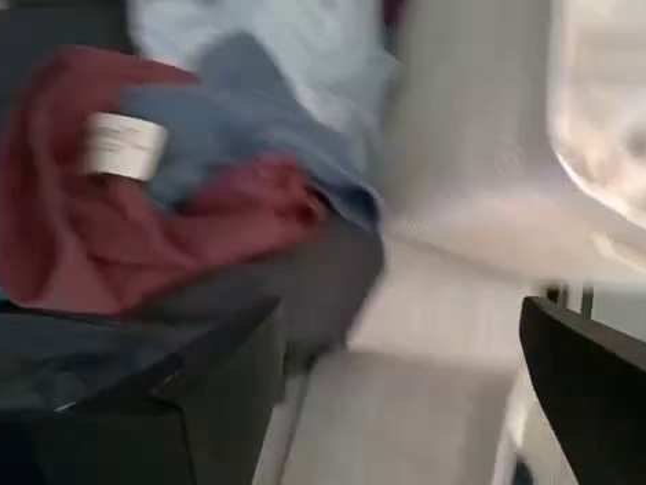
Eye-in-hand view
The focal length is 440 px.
Tell me the sideways offset of the dark red garment at (88,252) relative to the end effector. Answer in inches. Roughly is fine.

Probably 6 inches to the left.

If the end effector should aim straight at the blue garment at (234,119), what in-plane move is needed, in inches? Roughly is fine.

4 inches to the left and 1 inch up, then it's aligned.

What's the range from the camera to the dark red garment at (88,252), in inches? Roughly is fine.

9 inches from the camera.

how far do I still have to push forward to be even with the blue garment at (234,119)
Answer in inches. Roughly is fine.

Roughly 8 inches ahead of the tips.

